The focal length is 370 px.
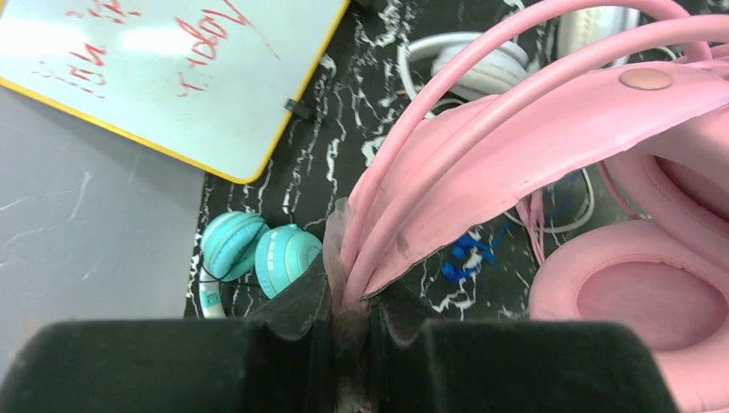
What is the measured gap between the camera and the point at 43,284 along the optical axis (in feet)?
1.286

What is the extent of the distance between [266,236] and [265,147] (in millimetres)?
123

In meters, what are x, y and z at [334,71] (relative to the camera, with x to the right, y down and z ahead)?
(-0.037, -0.170, 0.470)

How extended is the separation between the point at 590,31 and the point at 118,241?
0.552 m

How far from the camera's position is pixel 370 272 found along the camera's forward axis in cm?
9.4

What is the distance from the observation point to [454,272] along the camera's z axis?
38.6 centimetres

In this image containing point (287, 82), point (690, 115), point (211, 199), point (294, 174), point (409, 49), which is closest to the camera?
point (690, 115)

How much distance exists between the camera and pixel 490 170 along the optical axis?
0.091 metres

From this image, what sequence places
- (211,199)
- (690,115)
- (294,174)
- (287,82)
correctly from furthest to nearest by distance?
(211,199), (294,174), (287,82), (690,115)

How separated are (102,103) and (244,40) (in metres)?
0.162

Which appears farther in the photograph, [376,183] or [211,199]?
[211,199]

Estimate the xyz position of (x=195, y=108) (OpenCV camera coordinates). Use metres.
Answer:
(-0.191, -0.111, 0.415)

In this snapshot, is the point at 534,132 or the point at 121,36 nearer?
the point at 534,132

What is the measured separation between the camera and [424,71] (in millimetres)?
409

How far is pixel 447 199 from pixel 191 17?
0.408 metres

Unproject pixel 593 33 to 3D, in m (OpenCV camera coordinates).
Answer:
(0.184, -0.139, 0.301)

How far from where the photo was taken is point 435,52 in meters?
0.361

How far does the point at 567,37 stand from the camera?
0.319 m

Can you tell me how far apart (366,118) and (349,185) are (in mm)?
83

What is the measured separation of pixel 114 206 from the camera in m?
0.451

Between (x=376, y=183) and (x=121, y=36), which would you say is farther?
(x=121, y=36)

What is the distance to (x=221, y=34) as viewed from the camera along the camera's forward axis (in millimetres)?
403

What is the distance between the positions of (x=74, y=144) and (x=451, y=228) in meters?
0.473
